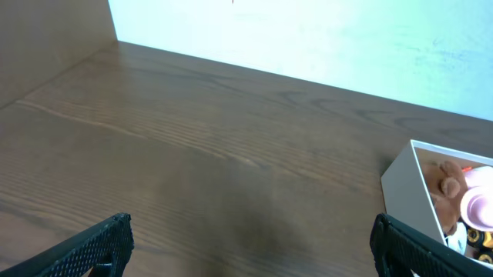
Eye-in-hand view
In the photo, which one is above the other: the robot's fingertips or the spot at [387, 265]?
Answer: the robot's fingertips
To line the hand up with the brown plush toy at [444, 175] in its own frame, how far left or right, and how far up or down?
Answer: right by 280 millimeters, down by 131 millimeters
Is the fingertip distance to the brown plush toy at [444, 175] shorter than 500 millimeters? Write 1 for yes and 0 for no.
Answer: 1
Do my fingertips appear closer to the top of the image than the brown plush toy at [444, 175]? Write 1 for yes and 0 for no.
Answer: 0
